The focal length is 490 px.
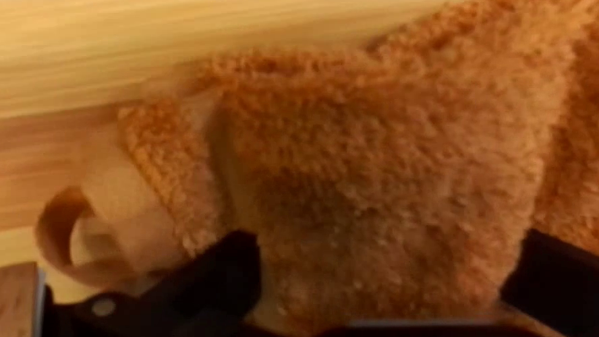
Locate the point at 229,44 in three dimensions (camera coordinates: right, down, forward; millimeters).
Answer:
(-18, -32, 126)

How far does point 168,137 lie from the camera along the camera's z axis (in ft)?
0.40

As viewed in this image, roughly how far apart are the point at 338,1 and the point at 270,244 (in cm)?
6.6

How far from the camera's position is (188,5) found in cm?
12.1

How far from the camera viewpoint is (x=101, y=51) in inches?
4.80

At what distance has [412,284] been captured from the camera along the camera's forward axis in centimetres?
13.2

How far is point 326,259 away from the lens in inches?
5.21

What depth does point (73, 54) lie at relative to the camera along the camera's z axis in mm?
121

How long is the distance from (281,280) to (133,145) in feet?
0.17

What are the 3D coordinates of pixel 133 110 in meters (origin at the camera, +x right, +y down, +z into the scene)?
(-0.042, -0.015, 0.124)

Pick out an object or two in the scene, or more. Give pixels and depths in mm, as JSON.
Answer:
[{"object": "orange-brown cloth", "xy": [388, 172], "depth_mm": 121}]

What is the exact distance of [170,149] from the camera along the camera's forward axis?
123 mm

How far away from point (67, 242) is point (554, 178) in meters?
0.13

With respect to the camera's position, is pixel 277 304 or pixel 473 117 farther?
pixel 277 304

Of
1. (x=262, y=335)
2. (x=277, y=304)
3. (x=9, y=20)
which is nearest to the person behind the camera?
(x=262, y=335)

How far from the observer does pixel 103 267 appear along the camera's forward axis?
135 mm

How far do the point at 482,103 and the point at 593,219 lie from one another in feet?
0.17
